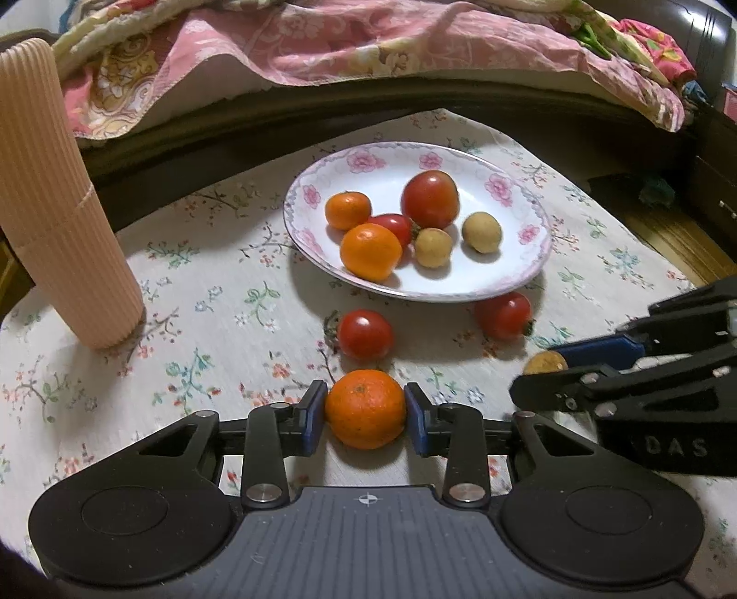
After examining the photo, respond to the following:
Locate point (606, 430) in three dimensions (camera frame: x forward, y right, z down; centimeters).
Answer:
(8.1, 7.3, 3.6)

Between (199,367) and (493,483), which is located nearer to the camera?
(493,483)

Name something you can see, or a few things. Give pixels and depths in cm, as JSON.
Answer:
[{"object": "pink patterned quilt", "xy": [349, 41], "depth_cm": 23.5}, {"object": "cream floral tablecloth", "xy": [193, 295], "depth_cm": 21.2}]

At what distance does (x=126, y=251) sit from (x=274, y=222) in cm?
13.2

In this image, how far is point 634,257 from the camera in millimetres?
238

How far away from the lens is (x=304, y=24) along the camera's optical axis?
210 millimetres

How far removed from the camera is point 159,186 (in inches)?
9.45

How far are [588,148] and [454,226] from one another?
0.50 m

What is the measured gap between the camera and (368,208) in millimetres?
224

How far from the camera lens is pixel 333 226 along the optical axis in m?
0.23

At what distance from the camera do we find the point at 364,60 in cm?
23.1

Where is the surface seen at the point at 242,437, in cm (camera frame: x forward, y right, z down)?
(9.3, -3.7, 3.7)

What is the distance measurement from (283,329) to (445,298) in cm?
9.4

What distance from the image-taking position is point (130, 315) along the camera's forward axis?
18.1 centimetres

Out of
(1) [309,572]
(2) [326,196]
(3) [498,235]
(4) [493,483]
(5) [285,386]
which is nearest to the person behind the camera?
(1) [309,572]

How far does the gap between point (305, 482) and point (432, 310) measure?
0.12 metres

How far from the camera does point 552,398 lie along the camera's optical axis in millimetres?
129

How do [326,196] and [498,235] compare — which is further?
[326,196]
